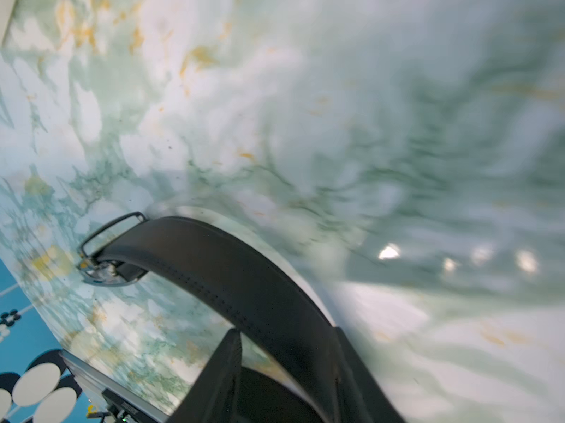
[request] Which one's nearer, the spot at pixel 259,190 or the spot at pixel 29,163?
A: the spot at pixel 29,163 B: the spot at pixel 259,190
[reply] B: the spot at pixel 259,190
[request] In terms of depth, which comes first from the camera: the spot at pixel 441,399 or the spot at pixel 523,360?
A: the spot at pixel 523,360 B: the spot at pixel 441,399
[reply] A: the spot at pixel 523,360
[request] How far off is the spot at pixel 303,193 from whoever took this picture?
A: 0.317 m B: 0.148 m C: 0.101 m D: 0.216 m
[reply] C: 0.101 m
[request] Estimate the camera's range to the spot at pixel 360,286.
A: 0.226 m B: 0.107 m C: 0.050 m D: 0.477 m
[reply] B: 0.107 m
